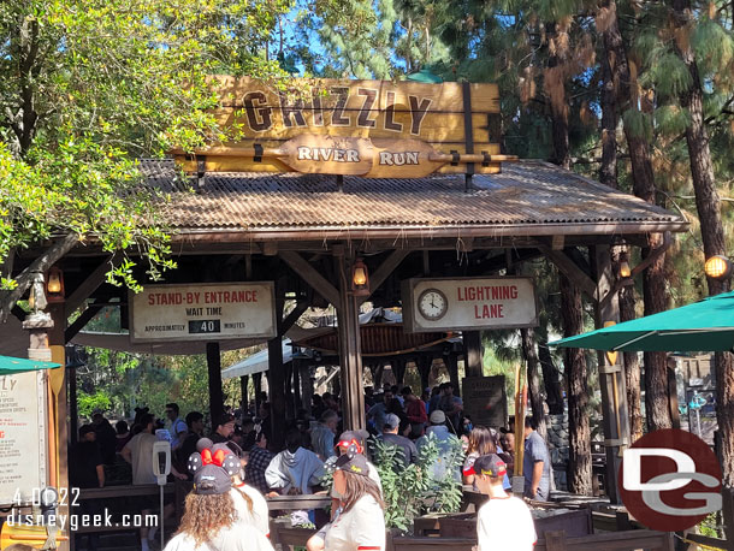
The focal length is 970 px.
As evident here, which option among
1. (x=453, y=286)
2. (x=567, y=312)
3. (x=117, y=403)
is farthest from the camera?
(x=117, y=403)

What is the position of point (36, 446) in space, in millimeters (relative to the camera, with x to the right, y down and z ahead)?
(-3027, 1571, 8867)

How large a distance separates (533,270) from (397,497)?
1023cm

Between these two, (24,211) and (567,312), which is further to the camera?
(567,312)

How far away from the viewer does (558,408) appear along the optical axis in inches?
847

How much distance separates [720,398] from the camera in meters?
13.2

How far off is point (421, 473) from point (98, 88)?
4.69 meters

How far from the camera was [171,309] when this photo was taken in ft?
35.9

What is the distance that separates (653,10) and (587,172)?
5.54 m

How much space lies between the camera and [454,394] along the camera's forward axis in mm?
17047

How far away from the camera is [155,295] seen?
35.8 feet

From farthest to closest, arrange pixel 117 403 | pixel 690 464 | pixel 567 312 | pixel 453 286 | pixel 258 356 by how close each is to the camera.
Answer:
pixel 117 403 → pixel 258 356 → pixel 567 312 → pixel 453 286 → pixel 690 464

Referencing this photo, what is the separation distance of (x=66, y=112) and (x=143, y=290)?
2.48 meters

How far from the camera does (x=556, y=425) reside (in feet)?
67.4

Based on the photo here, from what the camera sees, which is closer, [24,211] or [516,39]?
[24,211]

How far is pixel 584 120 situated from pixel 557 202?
5121mm

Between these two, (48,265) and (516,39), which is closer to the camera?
(48,265)

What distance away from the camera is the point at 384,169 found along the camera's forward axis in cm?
1197

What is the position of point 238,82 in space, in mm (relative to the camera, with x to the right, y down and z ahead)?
(-1591, -2398, 12016)

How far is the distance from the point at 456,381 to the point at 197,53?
1131 centimetres

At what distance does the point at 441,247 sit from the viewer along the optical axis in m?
11.4

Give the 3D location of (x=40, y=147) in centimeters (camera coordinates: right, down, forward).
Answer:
(-304, -119, 899)

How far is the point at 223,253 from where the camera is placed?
10.5 meters
